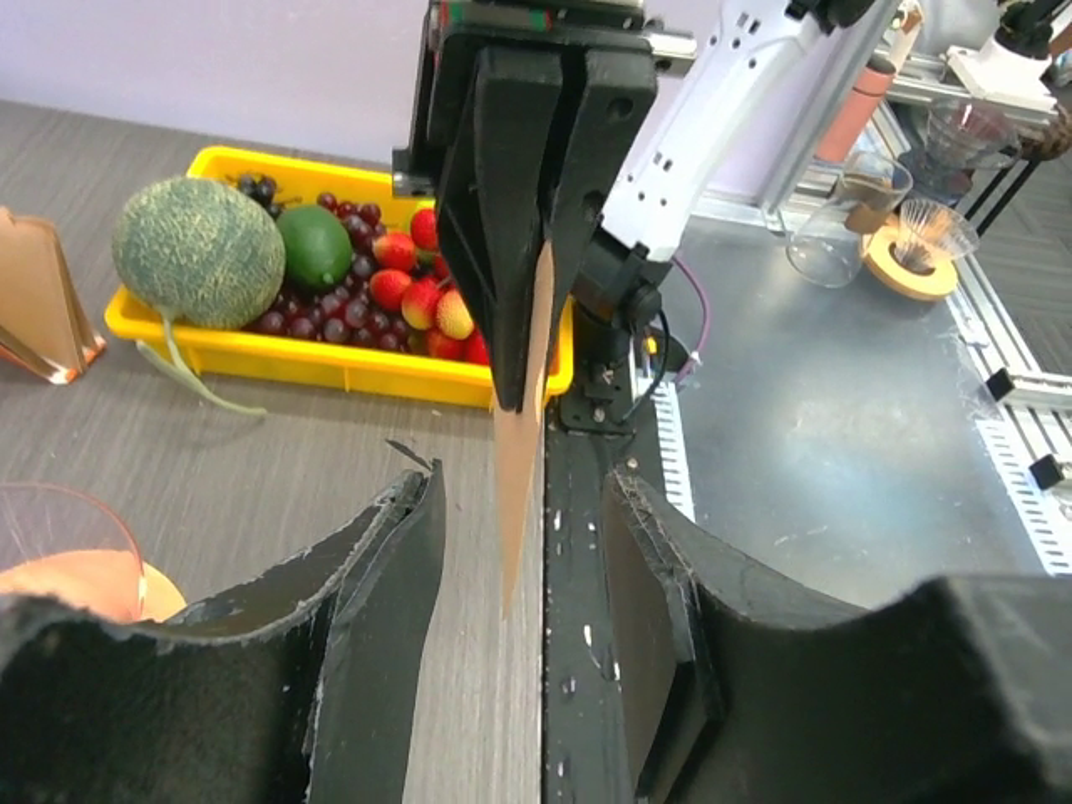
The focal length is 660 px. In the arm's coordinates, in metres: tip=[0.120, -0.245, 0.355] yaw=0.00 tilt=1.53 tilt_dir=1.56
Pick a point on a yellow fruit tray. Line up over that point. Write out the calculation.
Yellow fruit tray: pixel (255, 355)
Going straight down, the gripper lands at: (440, 756)
Offset right in the image ≈ -0.173 m
Offset up in the image ≈ 0.281 m
Image right, in the arm's axes = (cos(yaw), sin(yaw)) = (cos(0.00), sin(0.00)) = (1.000, 0.000)
Image up, in the arm's axes = (-sin(yaw), cos(yaw)) = (0.000, 1.000)
Move = offset right * image right + offset up * image up = -0.173 * (1.000, 0.000) + 0.281 * (0.000, 1.000) = (-0.173, 0.281) m
Target = tip + move = (0.120, -0.245) + (-0.173, 0.281) = (-0.053, 0.036) m
Distance to move = sqrt((-0.173)^2 + 0.281^2) = 0.330 m
Lined up to begin with (within 0.02 m)? 0.330 >= 0.02, so no
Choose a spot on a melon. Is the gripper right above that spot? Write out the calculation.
Melon: pixel (198, 252)
Going straight down, the gripper lands at: (440, 756)
Offset right in the image ≈ -0.200 m
Offset up in the image ≈ 0.292 m
Image right, in the arm's axes = (cos(yaw), sin(yaw)) = (cos(0.00), sin(0.00)) = (1.000, 0.000)
Image up, in the arm's axes = (-sin(yaw), cos(yaw)) = (0.000, 1.000)
Move = offset right * image right + offset up * image up = -0.200 * (1.000, 0.000) + 0.292 * (0.000, 1.000) = (-0.200, 0.292) m
Target = tip + move = (0.120, -0.245) + (-0.200, 0.292) = (-0.080, 0.047) m
Distance to move = sqrt((-0.200)^2 + 0.292^2) = 0.354 m
Lined up (within 0.02 m)? 0.354 >= 0.02, so no
